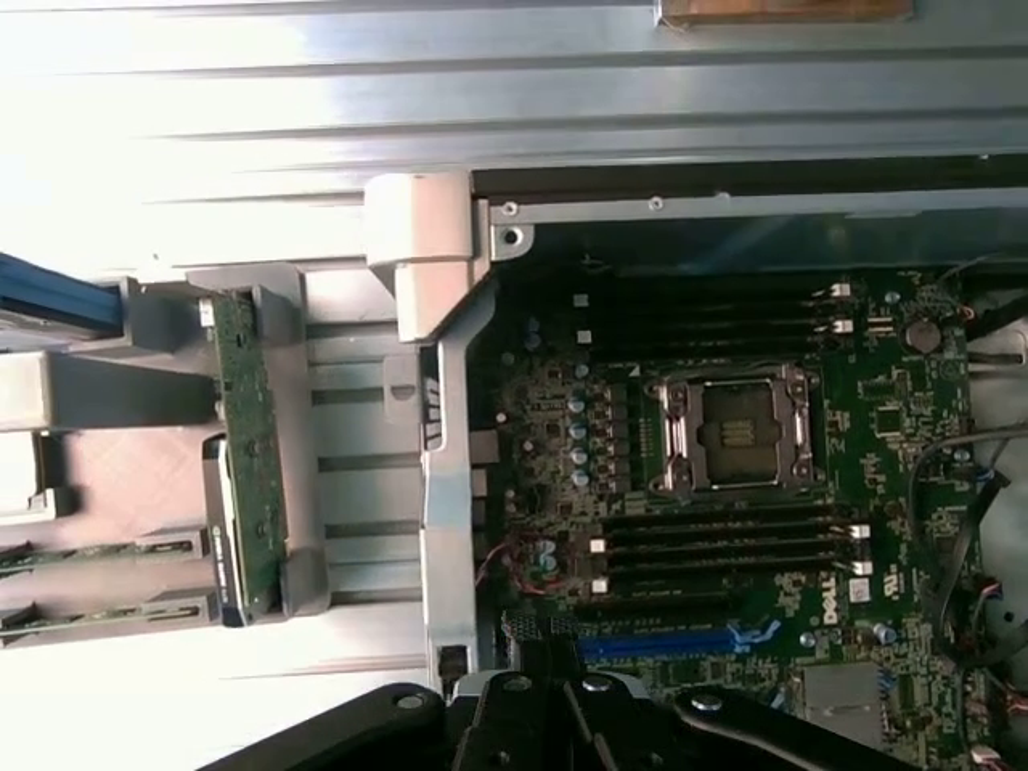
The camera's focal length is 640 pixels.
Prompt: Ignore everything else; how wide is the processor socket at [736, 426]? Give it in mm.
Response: 85 millimetres

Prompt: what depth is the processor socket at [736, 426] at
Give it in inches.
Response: 14.3 inches

